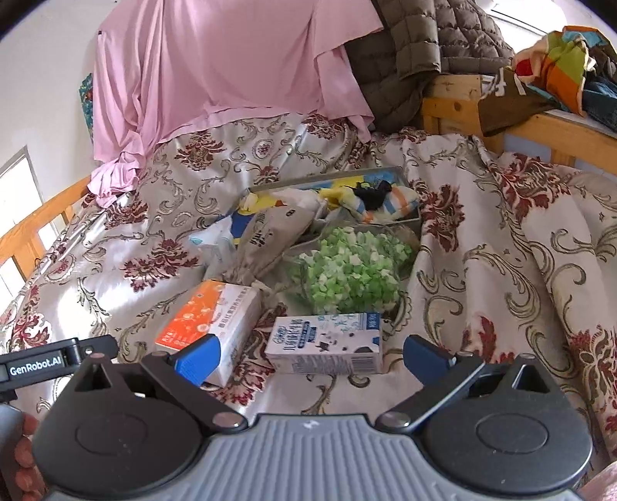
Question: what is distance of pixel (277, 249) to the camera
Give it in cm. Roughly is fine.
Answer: ~39 cm

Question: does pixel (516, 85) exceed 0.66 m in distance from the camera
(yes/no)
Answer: No

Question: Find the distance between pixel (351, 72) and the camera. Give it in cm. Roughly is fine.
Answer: ~75 cm

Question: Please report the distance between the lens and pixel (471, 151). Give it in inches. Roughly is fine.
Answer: ~18 in

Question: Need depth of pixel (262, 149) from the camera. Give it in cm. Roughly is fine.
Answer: ~73 cm

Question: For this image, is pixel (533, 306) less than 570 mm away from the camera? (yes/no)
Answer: Yes

